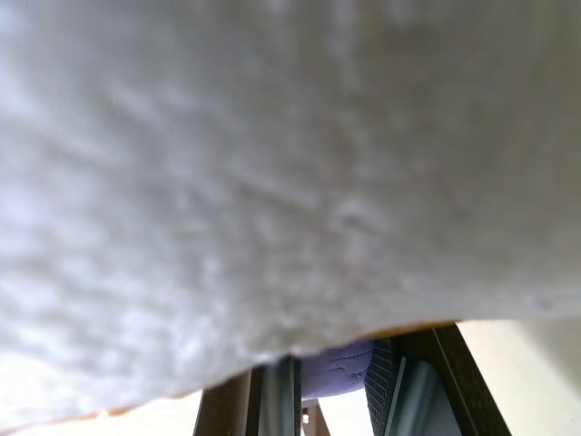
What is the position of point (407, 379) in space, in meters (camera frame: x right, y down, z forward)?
(0.022, 0.030, 0.066)

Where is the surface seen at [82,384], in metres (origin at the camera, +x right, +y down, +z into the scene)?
(-0.034, 0.027, 0.058)

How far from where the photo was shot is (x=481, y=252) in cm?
6.7

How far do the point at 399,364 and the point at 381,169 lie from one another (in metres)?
0.038

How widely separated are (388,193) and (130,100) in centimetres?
4.1

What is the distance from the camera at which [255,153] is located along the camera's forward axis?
0.050 metres

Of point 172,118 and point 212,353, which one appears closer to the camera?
point 172,118

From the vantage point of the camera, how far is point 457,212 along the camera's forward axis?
62 millimetres

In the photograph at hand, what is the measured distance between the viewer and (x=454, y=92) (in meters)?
0.051

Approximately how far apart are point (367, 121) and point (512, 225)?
0.036m

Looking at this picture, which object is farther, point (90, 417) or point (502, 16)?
point (90, 417)

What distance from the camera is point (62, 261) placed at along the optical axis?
47mm

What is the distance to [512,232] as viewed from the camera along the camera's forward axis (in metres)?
0.066

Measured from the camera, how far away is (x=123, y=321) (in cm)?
5.3

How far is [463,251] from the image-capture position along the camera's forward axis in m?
0.066

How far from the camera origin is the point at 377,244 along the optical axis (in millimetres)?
64

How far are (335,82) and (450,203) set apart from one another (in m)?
0.030

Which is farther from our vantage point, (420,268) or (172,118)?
(420,268)

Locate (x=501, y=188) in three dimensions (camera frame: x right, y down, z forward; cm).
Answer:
(3.7, -0.5, 6.2)

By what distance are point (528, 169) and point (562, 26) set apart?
0.025 metres
